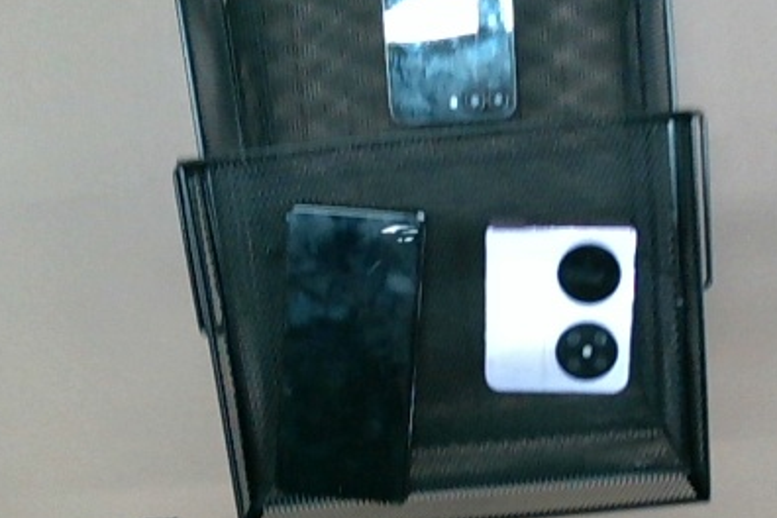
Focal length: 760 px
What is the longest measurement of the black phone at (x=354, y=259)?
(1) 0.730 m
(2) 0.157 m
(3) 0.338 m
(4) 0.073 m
2
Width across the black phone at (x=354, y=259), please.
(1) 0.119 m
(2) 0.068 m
2
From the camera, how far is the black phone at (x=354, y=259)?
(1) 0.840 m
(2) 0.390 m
2
